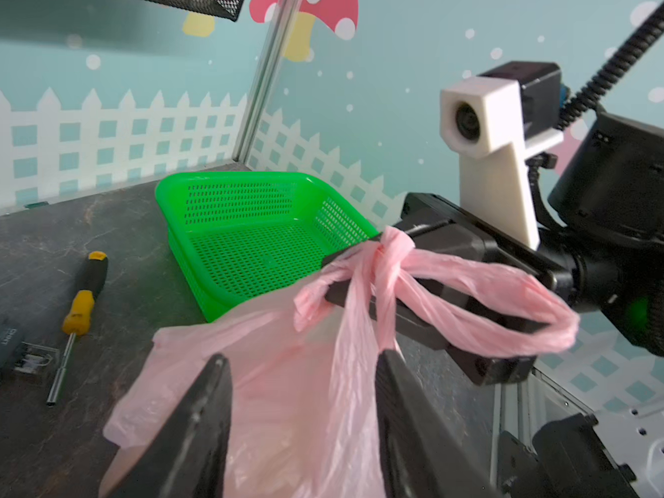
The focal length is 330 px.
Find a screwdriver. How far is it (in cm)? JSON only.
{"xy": [84, 296], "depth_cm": 39.7}
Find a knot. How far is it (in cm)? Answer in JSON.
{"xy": [389, 244], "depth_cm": 16.2}
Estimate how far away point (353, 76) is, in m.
0.731
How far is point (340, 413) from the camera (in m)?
0.135
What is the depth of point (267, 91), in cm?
85.3
